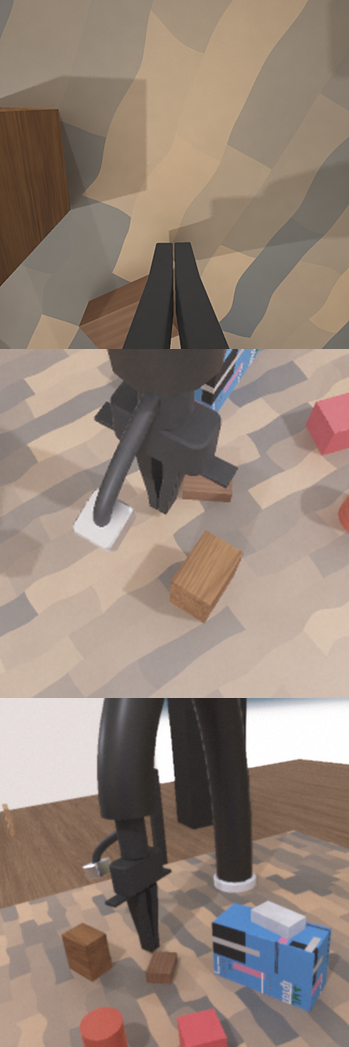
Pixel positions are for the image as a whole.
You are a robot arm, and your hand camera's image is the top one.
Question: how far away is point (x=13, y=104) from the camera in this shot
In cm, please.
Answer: 11.2 cm or so.

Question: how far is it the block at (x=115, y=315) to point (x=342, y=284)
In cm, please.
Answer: Approximately 15.6 cm.

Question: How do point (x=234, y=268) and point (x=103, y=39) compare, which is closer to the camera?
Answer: Point (x=103, y=39), by the look of it.

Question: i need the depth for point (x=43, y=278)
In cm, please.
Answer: 14.5 cm or so.

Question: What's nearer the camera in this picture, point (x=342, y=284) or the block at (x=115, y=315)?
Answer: Closer: the block at (x=115, y=315)

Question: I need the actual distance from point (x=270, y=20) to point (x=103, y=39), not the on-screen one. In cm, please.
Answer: Best guess: 8.0 cm.

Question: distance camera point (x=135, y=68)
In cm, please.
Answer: 10.9 cm or so.

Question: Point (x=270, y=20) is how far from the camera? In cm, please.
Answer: About 10.4 cm from the camera.

